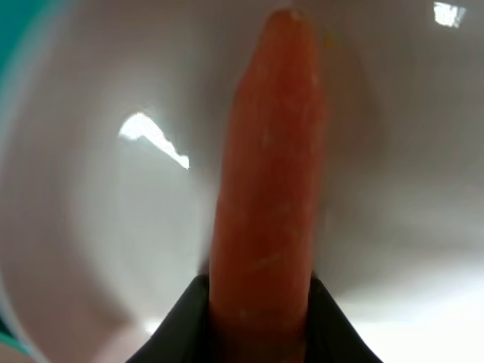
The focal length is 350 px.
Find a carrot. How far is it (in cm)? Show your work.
Position in the image: (261, 245)
Edge pixels: (221, 182), (318, 191)
Size in pixels = sqrt((318 - 221)^2 + (191 - 182)^2) = 97 px
Actual size ≈ 2.1 cm
Distance from the camera = focal length * actual size / size in pixels = 350 * 2.1 / 97 = 7.6 cm
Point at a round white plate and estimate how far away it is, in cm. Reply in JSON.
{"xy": [454, 266], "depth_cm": 9.2}
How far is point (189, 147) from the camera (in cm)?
7.3
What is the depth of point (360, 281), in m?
0.095
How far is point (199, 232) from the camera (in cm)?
8.5
